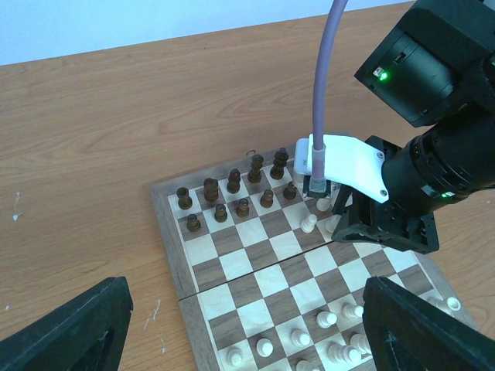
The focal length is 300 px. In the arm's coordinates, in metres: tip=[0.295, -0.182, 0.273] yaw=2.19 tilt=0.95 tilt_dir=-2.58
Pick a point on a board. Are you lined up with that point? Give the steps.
Board: pixel (255, 278)
Going straight down, the gripper lands at: (228, 337)
Gap right in the image ≈ 0.028 m
Gap up in the image ≈ 0.058 m
Image right, in the arm's axes = (cos(yaw), sin(yaw)) = (cos(2.19), sin(2.19)) = (-0.580, 0.814)
Image up, in the arm's axes = (-sin(yaw), cos(yaw)) = (-0.814, -0.580)
Move = gap right * image right + gap up * image up = 0.028 * (-0.580, 0.814) + 0.058 * (-0.814, -0.580) = (-0.063, -0.011) m
Target = tip + move = (0.295, -0.182) + (-0.063, -0.011) = (0.232, -0.193) m
Distance to move = sqrt((-0.063)^2 + (-0.011)^2) = 0.064 m
Lined up (within 0.02 m)? 0.064 >= 0.02, so no
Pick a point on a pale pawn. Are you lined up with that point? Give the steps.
Pale pawn: pixel (308, 223)
Going straight down, the gripper lands at: (228, 337)
Gap right in the image ≈ 0.086 m
Gap up in the image ≈ 0.116 m
Image right, in the arm's axes = (cos(yaw), sin(yaw)) = (cos(2.19), sin(2.19)) = (-0.580, 0.814)
Image up, in the arm's axes = (-sin(yaw), cos(yaw)) = (-0.814, -0.580)
Move = gap right * image right + gap up * image up = 0.086 * (-0.580, 0.814) + 0.116 * (-0.814, -0.580) = (-0.144, 0.003) m
Target = tip + move = (0.295, -0.182) + (-0.144, 0.003) = (0.151, -0.179) m
Distance to move = sqrt((-0.144)^2 + 0.003^2) = 0.144 m
Lined up (within 0.02 m)? 0.144 >= 0.02, so no
